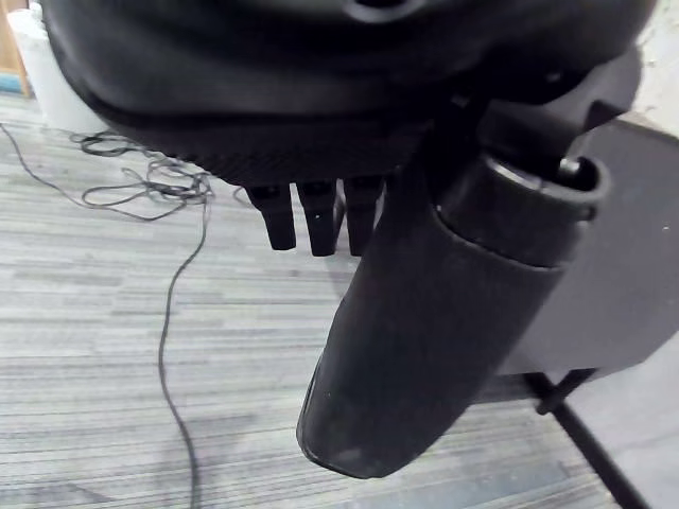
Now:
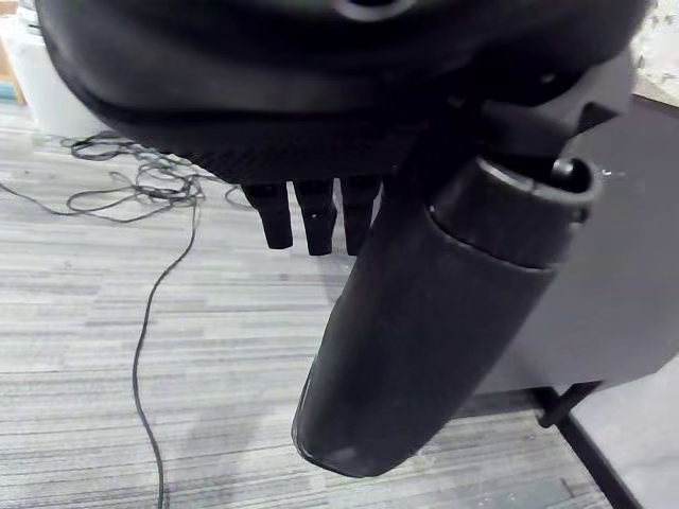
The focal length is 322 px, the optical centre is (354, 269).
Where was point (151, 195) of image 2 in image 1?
[162, 192]
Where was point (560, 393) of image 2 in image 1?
[556, 383]
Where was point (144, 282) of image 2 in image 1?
[163, 275]
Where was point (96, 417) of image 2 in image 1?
[128, 399]
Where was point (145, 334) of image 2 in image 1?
[168, 324]
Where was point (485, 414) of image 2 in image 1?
[486, 401]
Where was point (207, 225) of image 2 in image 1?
[218, 222]
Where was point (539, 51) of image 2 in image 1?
on the gripper
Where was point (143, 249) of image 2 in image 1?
[160, 244]
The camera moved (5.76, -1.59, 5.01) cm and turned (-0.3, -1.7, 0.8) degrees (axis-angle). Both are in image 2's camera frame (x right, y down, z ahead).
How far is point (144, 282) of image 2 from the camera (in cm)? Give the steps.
Same point in image 1: (163, 275)
Lens distortion: small
With the camera's turn undone = (163, 275) rotated by (0.3, 1.7, -0.8) degrees = (176, 276)
Disparity in x = 176 − 144 = 32 px
Pixels from centre = 176 − 354 = -178 px
Depth = (focal length × move right − pixels from centre × move ahead) ÷ disparity = (322 × 5.76 − (-178) × 5.01) ÷ 32 = (1854.72 − (-891.78)) ÷ 32 = 2746.5 ÷ 32 = 85.8 cm
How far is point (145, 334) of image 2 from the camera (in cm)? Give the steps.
Same point in image 1: (168, 324)
Lens distortion: small
With the camera's turn undone = (168, 324) rotated by (0.3, 1.7, -0.8) degrees = (181, 324)
Disparity in x = 181 − 145 = 36 px
Pixels from centre = 181 − 354 = -173 px
Depth = (focal length × move right − pixels from centre × move ahead) ÷ disparity = (322 × 5.76 − (-173) × 5.01) ÷ 36 = (1854.72 − (-866.73)) ÷ 36 = 2721.45 ÷ 36 = 75.6 cm
